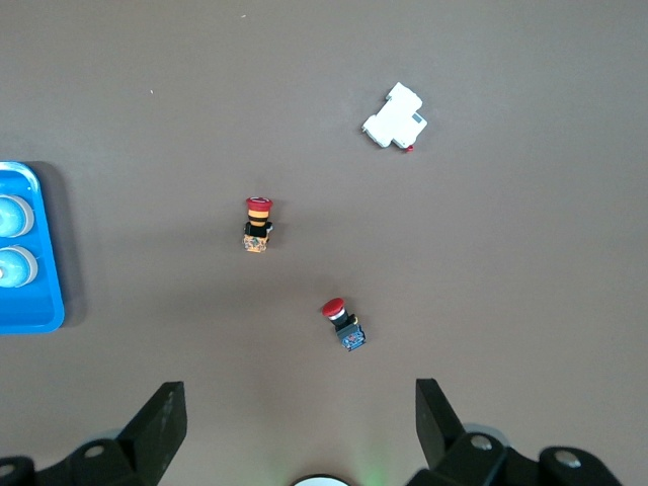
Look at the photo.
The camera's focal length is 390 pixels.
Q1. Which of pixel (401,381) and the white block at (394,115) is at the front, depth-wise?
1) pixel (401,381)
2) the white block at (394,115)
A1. 2

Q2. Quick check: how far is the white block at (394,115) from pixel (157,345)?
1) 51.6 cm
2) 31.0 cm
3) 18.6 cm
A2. 1

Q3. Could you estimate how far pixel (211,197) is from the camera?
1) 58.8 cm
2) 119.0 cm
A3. 1

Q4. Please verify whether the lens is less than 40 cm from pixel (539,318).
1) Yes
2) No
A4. 2

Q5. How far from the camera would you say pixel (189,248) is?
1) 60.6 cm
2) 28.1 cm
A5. 1

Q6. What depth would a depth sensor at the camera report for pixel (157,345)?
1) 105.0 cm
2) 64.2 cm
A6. 2

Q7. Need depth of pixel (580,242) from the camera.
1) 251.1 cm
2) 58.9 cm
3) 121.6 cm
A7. 2

